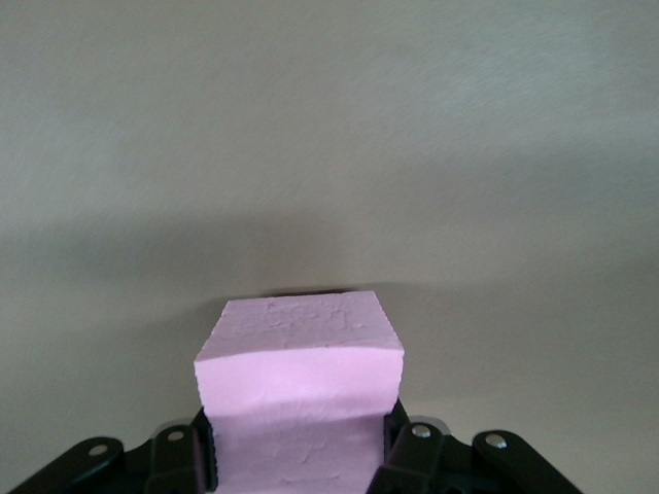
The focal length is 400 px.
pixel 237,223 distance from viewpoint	18 cm
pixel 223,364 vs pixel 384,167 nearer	pixel 223,364
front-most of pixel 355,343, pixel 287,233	pixel 355,343
